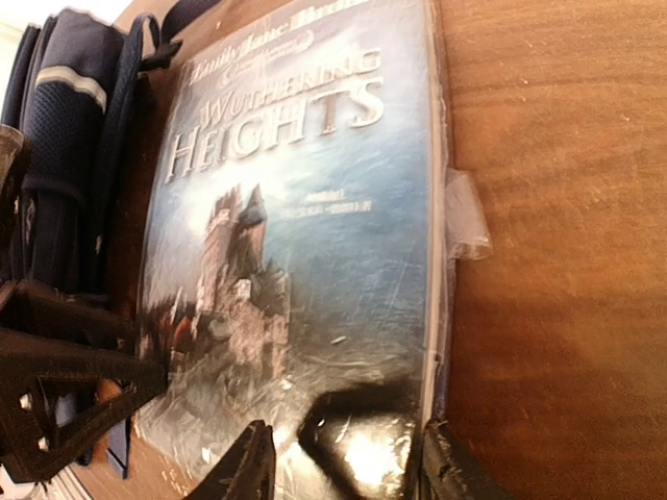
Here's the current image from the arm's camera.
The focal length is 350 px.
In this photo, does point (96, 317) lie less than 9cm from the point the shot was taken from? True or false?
false
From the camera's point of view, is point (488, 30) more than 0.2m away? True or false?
false
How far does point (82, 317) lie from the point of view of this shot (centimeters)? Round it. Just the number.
15
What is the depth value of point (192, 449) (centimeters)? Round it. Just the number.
14
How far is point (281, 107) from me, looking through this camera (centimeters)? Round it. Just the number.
14
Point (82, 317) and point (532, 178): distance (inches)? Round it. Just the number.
8
